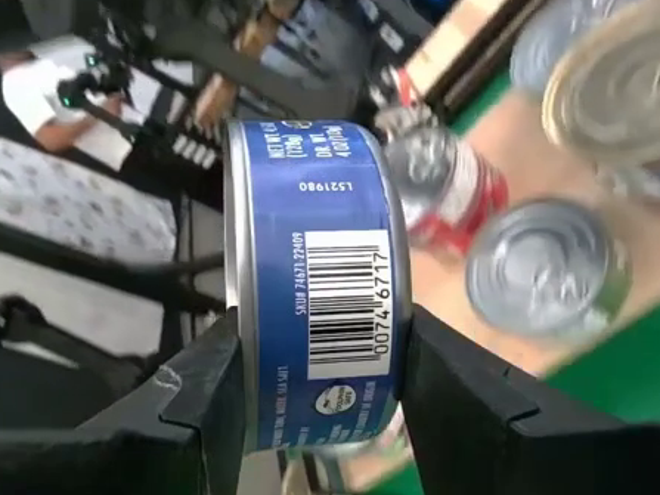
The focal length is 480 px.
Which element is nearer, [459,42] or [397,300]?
[397,300]

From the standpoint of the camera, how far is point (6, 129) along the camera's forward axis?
3206 millimetres

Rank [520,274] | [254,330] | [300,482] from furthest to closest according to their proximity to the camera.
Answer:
1. [300,482]
2. [520,274]
3. [254,330]

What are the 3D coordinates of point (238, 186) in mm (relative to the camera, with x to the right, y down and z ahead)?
(-19, -12, 96)

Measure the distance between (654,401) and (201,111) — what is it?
153.8 centimetres

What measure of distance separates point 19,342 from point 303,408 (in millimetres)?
887

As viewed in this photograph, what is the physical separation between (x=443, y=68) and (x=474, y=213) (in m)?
0.439

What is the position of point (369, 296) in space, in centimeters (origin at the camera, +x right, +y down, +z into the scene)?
(0.8, 0.9, 9.5)

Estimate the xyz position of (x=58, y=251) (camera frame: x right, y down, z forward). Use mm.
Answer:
(-377, 6, 632)

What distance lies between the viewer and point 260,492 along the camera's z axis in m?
0.697

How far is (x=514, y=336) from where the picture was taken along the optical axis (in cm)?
31.7

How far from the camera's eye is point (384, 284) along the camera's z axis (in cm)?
9.6

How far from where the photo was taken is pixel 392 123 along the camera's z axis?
65.2 cm

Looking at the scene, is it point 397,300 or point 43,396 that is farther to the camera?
point 43,396

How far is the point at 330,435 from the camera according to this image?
0.104 m

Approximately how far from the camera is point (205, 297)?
2.518ft

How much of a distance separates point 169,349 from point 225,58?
272.0cm

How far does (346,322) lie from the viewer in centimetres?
9.4

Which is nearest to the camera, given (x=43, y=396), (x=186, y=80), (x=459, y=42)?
(x=459, y=42)

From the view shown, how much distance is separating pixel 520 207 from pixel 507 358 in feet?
0.314

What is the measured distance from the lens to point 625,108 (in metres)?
0.225

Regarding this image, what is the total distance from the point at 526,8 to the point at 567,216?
45.4 cm

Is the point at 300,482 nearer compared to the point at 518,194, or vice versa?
the point at 518,194
